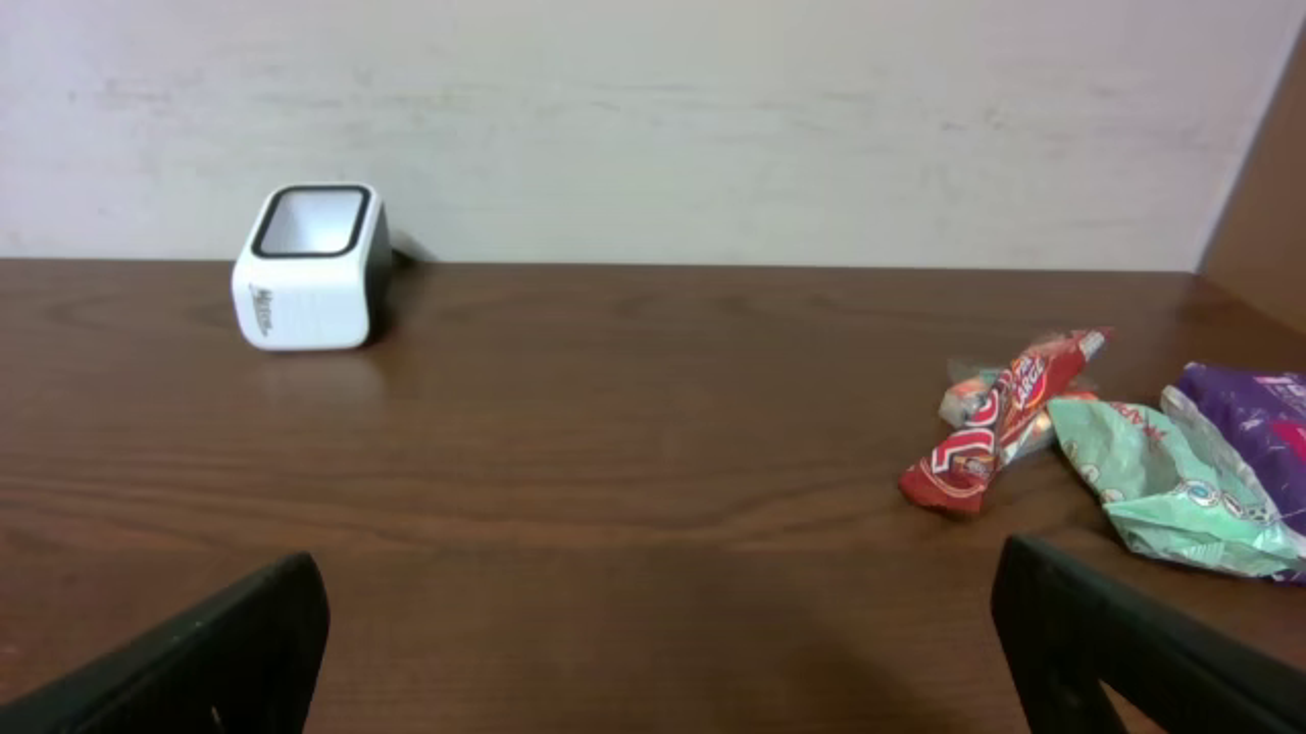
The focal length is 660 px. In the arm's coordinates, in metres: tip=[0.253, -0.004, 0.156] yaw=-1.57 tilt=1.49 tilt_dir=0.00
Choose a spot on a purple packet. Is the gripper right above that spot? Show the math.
Purple packet: pixel (1249, 400)
Going straight down, the gripper lands: below the image
Offset right in the image ≈ 0.325 m
Offset up in the image ≈ 0.237 m
Image right, in the arm's axes = (cos(yaw), sin(yaw)) = (cos(-1.57), sin(-1.57)) = (0.001, -1.000)
Image up, in the arm's axes = (-sin(yaw), cos(yaw)) = (1.000, 0.001)
Move = offset right × image right + offset up × image up = 0.325 × (0.001, -1.000) + 0.237 × (1.000, 0.001) = (0.237, -0.325) m
Target = tip + move = (0.253, -0.004) + (0.237, -0.325) = (0.490, -0.329) m
Distance to move = √(0.237² + (-0.325)²) = 0.402 m
Lined up (within 0.02 m)? 0.402 ≥ 0.02, so no
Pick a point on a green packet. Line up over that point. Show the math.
Green packet: pixel (1190, 518)
Going straight down, the gripper lands: below the image
Offset right in the image ≈ 0.248 m
Offset up in the image ≈ 0.162 m
Image right, in the arm's axes = (cos(yaw), sin(yaw)) = (cos(-1.57), sin(-1.57)) = (0.001, -1.000)
Image up, in the arm's axes = (-sin(yaw), cos(yaw)) = (1.000, 0.001)
Move = offset right × image right + offset up × image up = 0.248 × (0.001, -1.000) + 0.162 × (1.000, 0.001) = (0.162, -0.248) m
Target = tip + move = (0.253, -0.004) + (0.162, -0.248) = (0.415, -0.252) m
Distance to move = √(0.162² + (-0.248)²) = 0.296 m
Already lined up (within 0.02 m)? 0.296 ≥ 0.02, so no
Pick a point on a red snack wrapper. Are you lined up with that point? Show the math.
Red snack wrapper: pixel (945, 480)
Going straight down, the gripper lands: below the image
Offset right in the image ≈ 0.152 m
Offset up in the image ≈ 0.200 m
Image right, in the arm's axes = (cos(yaw), sin(yaw)) = (cos(-1.57), sin(-1.57)) = (0.001, -1.000)
Image up, in the arm's axes = (-sin(yaw), cos(yaw)) = (1.000, 0.001)
Move = offset right × image right + offset up × image up = 0.152 × (0.001, -1.000) + 0.200 × (1.000, 0.001) = (0.200, -0.152) m
Target = tip + move = (0.253, -0.004) + (0.200, -0.152) = (0.453, -0.156) m
Distance to move = √(0.200² + (-0.152)²) = 0.251 m
Lined up (within 0.02 m)? 0.251 ≥ 0.02, so no
